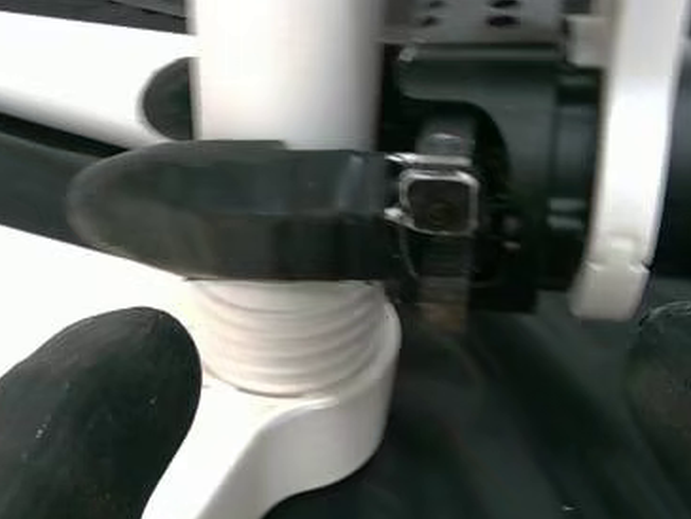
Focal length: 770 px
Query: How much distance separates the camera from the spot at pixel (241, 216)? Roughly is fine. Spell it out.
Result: One hundred forty-three millimetres.
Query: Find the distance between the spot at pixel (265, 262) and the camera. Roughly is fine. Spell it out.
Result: One hundred forty-eight millimetres.
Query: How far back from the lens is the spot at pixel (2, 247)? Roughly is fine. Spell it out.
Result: Two hundred fifty millimetres.
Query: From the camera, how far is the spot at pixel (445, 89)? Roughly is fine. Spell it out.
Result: One hundred forty-three millimetres.
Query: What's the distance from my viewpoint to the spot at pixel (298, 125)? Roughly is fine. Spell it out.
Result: One hundred fifty-five millimetres.
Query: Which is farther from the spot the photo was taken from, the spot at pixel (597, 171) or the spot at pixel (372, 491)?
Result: The spot at pixel (372, 491).
